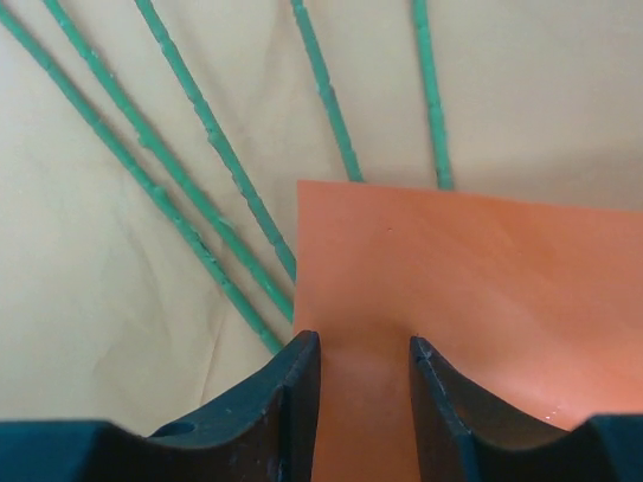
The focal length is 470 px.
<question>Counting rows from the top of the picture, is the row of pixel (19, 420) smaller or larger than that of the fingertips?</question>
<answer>larger</answer>
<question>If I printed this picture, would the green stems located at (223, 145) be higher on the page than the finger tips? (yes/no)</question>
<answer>yes</answer>
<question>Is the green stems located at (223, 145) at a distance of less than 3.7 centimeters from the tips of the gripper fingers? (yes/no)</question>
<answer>no</answer>
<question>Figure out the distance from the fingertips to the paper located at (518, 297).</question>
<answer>approx 5.4 centimeters</answer>
